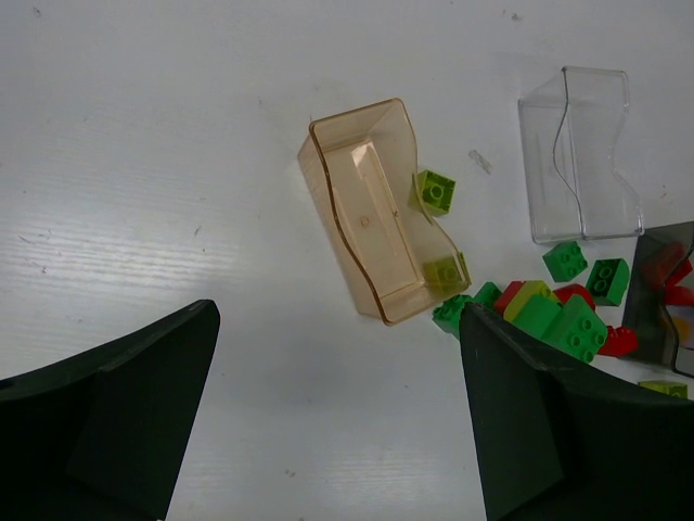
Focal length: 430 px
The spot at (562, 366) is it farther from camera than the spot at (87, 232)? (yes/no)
No

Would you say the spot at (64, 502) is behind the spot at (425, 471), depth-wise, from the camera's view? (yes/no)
No

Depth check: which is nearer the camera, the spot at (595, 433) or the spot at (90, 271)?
The spot at (595, 433)

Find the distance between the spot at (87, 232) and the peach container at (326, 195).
Around 0.182 m

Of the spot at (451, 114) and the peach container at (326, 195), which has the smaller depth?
The peach container at (326, 195)

